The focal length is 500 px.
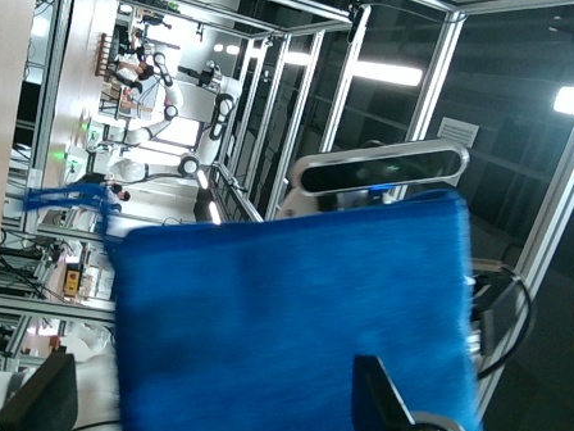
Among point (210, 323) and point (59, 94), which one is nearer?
point (210, 323)

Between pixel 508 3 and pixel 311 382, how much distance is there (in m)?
1.26

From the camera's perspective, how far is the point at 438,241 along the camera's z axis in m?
0.18

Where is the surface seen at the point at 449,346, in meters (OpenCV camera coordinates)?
(0.056, 0.045, 0.179)

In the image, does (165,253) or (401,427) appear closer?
(401,427)

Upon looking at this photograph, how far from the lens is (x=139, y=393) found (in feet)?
0.49

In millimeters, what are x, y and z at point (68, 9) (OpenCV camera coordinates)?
(-815, -769, 1763)

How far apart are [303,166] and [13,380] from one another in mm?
771

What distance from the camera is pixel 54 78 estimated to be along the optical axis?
1.79 metres

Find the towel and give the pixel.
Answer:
(292, 346)

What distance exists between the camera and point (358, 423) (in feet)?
0.48

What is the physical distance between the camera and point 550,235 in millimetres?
981

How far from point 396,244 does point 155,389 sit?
0.303 ft

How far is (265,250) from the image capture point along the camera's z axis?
6.36 inches

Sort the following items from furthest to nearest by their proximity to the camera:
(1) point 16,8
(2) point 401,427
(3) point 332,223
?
1. (1) point 16,8
2. (3) point 332,223
3. (2) point 401,427

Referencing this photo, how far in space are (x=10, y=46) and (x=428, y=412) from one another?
1220 millimetres

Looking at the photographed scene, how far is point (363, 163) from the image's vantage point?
0.815 ft

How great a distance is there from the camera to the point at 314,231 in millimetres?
166
